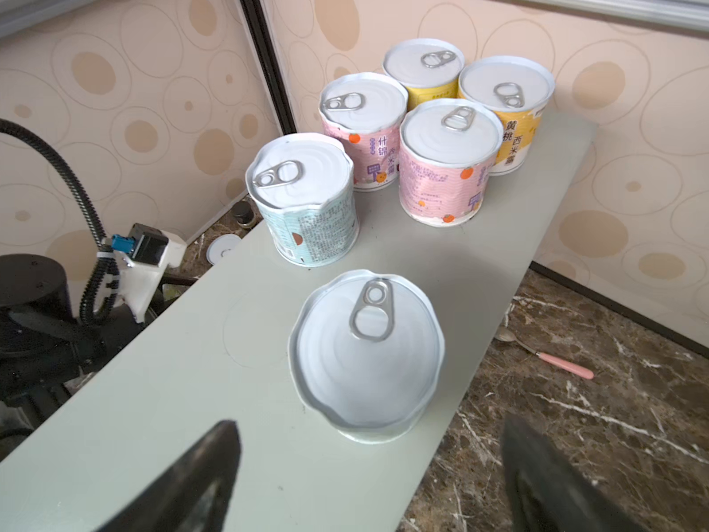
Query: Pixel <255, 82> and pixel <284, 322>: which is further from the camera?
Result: Pixel <255, 82>.
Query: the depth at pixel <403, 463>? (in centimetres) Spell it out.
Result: Seventeen centimetres.
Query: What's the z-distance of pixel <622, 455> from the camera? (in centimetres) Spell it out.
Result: Forty-four centimetres.
